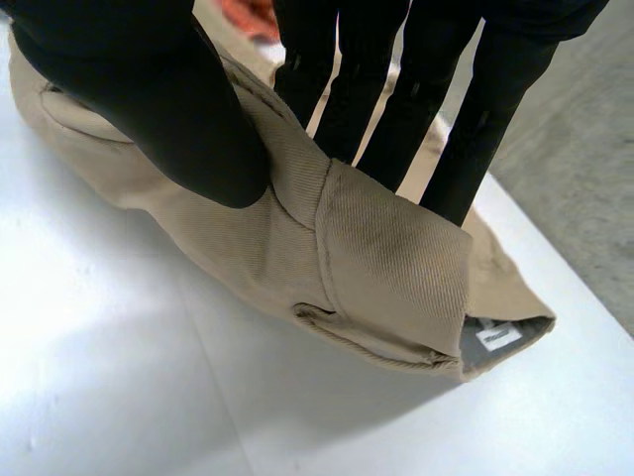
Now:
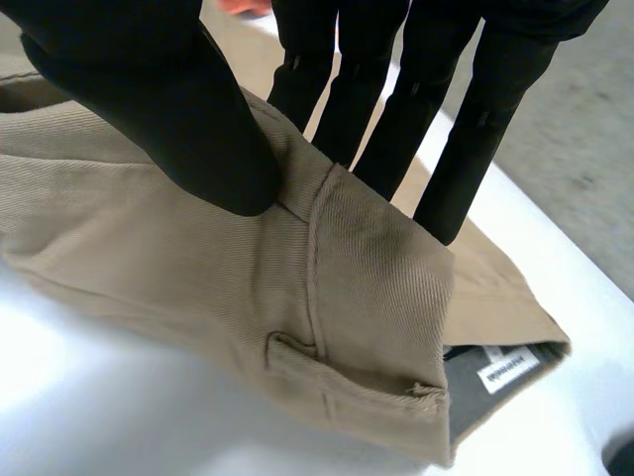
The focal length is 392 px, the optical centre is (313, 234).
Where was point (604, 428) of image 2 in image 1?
out of view
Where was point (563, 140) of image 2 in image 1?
[609, 198]
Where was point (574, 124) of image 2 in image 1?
[624, 182]
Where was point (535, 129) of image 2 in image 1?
[577, 183]
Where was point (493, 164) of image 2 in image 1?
[525, 217]
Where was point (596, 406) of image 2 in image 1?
out of view
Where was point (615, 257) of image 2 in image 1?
out of view
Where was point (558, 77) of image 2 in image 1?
[608, 127]
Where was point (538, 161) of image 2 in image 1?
[578, 219]
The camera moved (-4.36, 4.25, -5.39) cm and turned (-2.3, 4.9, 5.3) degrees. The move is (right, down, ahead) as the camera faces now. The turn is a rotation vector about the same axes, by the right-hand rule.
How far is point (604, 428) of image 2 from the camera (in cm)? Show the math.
Same point in image 1: out of view, so can't triangulate
Depth by eye ≈ 31.9 cm
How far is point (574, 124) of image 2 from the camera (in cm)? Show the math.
Same point in image 1: (624, 182)
Lens distortion: small
Without the rotation = (624, 182) rotated by (2.3, -4.9, -5.3) degrees = (568, 144)
Disparity in y = 144 - 124 = 20 px
Pixels from centre = 144 - 234 = -90 px
Depth = (focal length × move down - pixels from centre × move ahead) / disparity = (392 × 4.25 - (-90) × (-5.39)) / 20 = (1666 - 485.1) / 20 = 1180.9 / 20 = 59.0 cm
